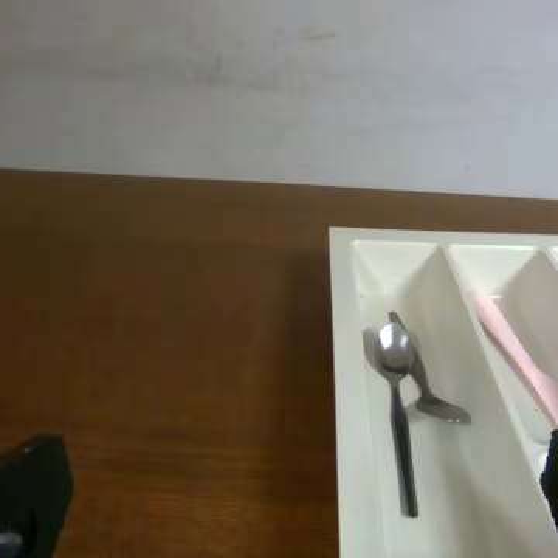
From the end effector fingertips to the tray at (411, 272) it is 336 millimetres.
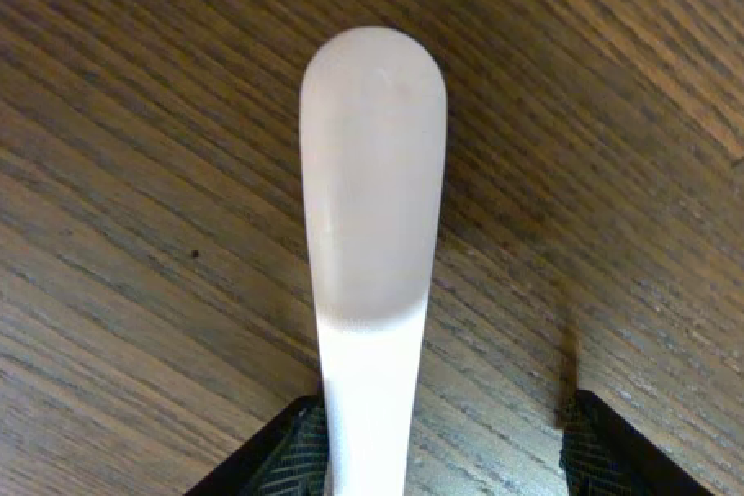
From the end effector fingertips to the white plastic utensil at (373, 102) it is 57 millimetres.
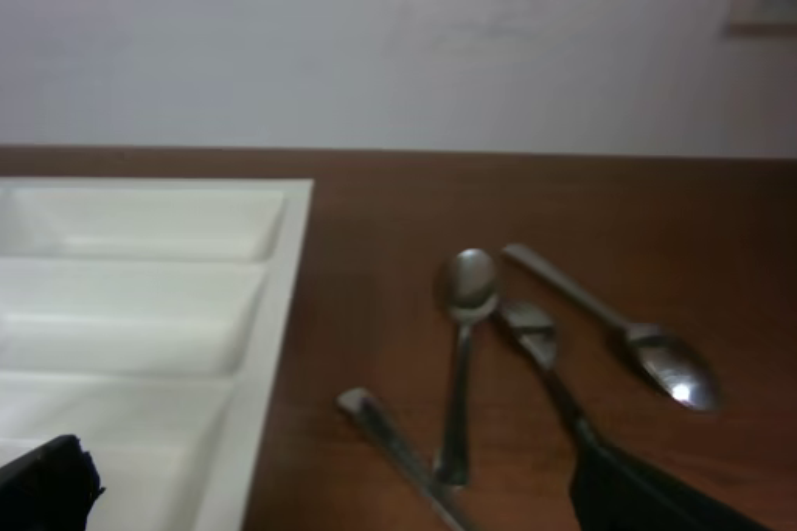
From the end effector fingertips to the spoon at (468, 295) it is 313 millimetres.
